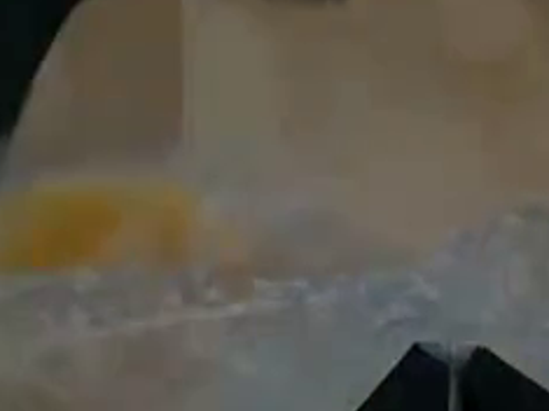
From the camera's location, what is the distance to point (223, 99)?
346mm

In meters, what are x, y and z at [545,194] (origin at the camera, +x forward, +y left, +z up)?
(0.307, -0.114, 0.005)

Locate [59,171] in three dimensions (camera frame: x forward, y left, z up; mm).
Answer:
(323, 86, 13)

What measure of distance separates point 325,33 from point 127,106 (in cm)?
10.0

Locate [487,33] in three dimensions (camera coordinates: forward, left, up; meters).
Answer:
(0.367, -0.105, 0.085)

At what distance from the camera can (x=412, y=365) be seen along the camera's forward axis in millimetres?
94

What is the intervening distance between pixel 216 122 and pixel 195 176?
3.1cm

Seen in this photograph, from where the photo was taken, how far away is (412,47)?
0.361 m

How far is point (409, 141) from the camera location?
12.90 inches

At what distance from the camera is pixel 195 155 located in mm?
327

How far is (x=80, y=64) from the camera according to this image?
360 mm

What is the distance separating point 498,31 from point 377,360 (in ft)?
0.634

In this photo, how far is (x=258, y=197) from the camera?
0.313 m

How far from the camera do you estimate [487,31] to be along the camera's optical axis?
36.8 cm

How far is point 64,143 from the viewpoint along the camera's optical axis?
0.332 m
